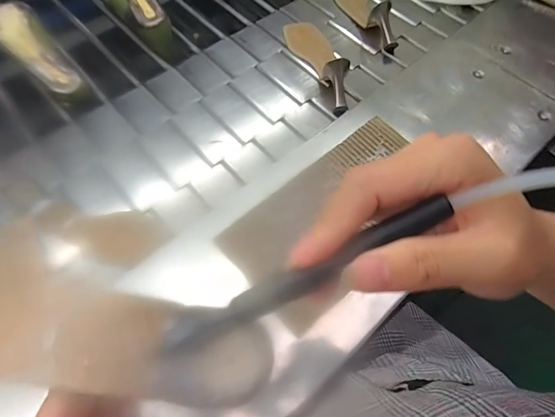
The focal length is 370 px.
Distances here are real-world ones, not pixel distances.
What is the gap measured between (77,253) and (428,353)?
48.5 cm

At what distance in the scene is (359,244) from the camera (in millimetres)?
159

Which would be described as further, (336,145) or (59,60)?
(59,60)

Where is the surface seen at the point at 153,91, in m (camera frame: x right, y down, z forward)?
(-0.217, -0.207, 0.667)

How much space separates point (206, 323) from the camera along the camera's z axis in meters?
0.18

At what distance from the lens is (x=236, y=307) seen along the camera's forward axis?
18.4 centimetres

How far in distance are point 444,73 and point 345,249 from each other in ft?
1.93

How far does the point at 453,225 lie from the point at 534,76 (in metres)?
0.63

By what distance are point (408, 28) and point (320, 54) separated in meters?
0.22

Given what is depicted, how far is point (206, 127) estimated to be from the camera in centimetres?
62.9

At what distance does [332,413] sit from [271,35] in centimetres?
66.3

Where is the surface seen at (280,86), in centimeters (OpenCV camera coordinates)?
(0.6, -22.0, 67.2)

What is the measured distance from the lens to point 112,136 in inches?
24.82

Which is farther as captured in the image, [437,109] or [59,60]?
[59,60]

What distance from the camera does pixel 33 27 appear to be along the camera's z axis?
0.65m

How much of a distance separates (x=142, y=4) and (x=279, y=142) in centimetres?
38.1

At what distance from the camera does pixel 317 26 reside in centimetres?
75.8

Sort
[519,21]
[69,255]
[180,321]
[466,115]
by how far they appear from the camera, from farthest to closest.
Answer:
[519,21], [466,115], [69,255], [180,321]

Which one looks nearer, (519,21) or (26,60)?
(26,60)

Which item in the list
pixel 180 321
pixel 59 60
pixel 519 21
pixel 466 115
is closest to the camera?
pixel 180 321

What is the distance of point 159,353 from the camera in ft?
0.56

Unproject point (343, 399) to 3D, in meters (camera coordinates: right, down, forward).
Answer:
(0.063, 0.180, 0.350)

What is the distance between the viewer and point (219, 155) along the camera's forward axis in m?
0.60
